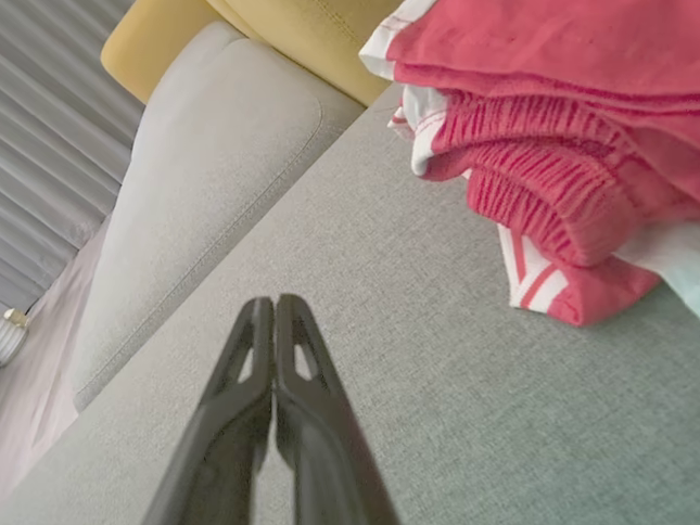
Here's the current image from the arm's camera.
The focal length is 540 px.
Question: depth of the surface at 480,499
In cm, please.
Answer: Around 16.8 cm

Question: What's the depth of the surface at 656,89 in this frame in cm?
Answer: Around 13.2 cm

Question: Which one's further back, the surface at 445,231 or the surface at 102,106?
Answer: The surface at 102,106

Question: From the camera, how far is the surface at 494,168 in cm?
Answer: Around 18.1 cm

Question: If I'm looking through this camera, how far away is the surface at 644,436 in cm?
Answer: Around 15.2 cm

